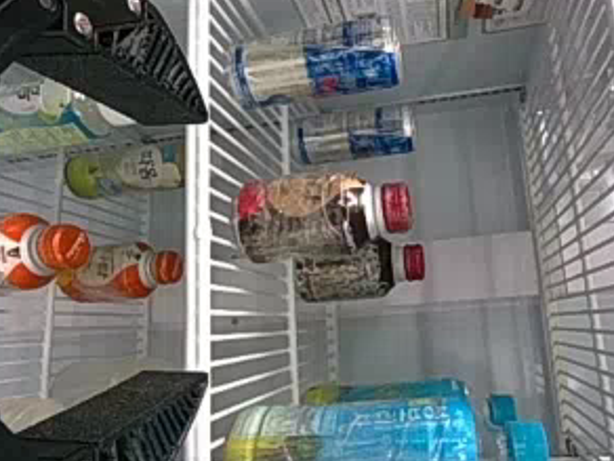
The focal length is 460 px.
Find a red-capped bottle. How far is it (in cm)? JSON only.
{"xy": [38, 249], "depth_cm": 36.5}
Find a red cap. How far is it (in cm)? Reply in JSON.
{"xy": [394, 190], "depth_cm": 33.7}
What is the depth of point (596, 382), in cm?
52.9
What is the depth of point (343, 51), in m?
0.339
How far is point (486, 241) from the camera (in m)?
0.601
